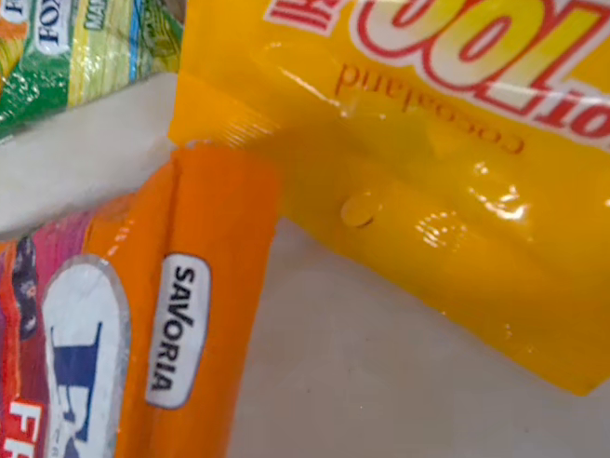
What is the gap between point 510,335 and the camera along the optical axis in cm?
17.7

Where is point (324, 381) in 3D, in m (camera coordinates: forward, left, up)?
(0.187, -0.004, -0.040)

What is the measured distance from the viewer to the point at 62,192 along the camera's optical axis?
8.16 inches

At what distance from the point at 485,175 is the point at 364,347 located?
54mm

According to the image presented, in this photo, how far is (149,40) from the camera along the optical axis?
0.197 metres

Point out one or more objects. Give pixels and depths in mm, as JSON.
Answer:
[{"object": "yellow packet", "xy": [537, 121], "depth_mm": 150}]

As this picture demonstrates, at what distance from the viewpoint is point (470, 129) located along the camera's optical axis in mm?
161

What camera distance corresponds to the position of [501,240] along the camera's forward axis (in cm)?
16.7

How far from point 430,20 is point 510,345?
0.253 feet

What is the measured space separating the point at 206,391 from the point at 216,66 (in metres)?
0.099

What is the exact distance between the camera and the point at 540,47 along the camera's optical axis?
0.486 ft

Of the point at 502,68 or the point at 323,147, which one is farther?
the point at 323,147

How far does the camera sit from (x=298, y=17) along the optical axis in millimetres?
158

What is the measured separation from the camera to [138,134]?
21.0 cm

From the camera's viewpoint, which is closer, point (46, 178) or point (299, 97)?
point (299, 97)

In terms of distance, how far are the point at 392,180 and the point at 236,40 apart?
51 mm

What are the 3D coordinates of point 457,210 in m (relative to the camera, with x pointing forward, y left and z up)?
(0.170, -0.033, 0.004)

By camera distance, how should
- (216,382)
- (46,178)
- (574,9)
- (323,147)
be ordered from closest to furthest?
(216,382) < (574,9) < (323,147) < (46,178)
